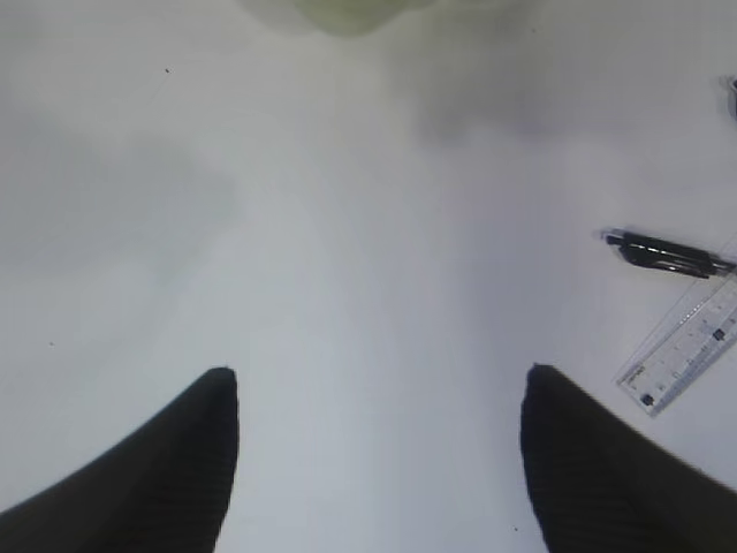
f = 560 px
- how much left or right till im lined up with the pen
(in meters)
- 0.139 m to the right.
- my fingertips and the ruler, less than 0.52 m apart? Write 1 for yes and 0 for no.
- 1
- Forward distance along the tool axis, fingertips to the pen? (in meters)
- 0.180 m.
